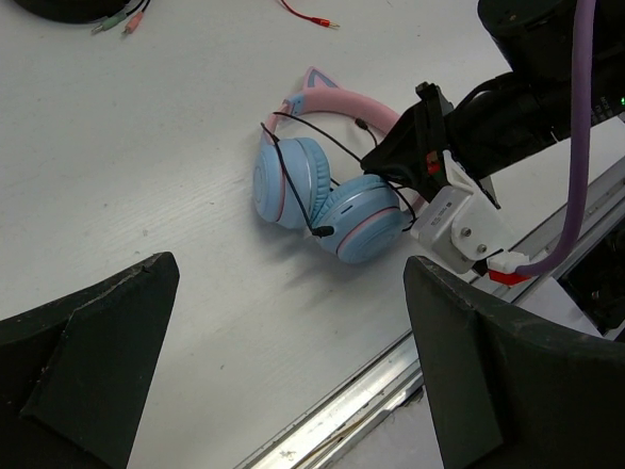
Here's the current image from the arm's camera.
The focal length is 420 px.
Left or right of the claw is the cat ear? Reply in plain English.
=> Relative to the gripper, the cat ear is on the right.
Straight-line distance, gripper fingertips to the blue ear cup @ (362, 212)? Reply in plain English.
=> Straight-line range from the fingertips to the blue ear cup @ (362, 212): 20 cm.
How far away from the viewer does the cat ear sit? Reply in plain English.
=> The cat ear appears at a camera distance of 48 cm.
